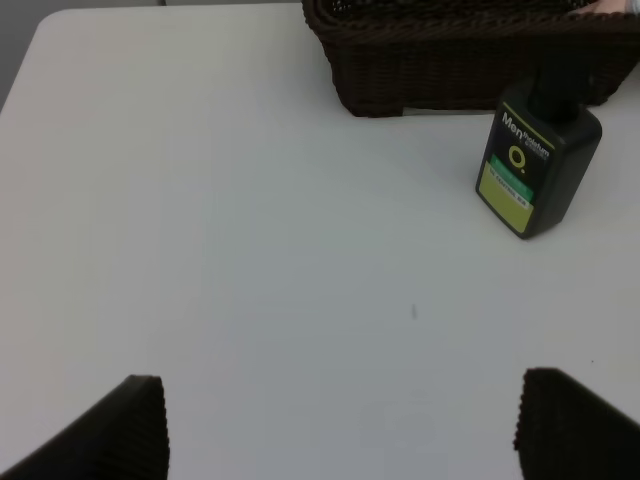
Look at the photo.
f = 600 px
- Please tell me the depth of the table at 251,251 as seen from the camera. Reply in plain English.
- Judging by eye, the table at 251,251 is 43.4 cm from the camera.
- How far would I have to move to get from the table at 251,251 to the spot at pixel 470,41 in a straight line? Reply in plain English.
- The distance separating the table at 251,251 and the spot at pixel 470,41 is roughly 22.2 cm.
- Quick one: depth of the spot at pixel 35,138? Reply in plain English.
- Looking through the camera, the spot at pixel 35,138 is about 50.7 cm away.
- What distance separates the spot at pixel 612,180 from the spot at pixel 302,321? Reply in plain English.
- The spot at pixel 612,180 and the spot at pixel 302,321 sit about 26.7 cm from each other.
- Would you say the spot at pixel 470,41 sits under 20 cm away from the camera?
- No.
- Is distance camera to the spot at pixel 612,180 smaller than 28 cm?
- No.
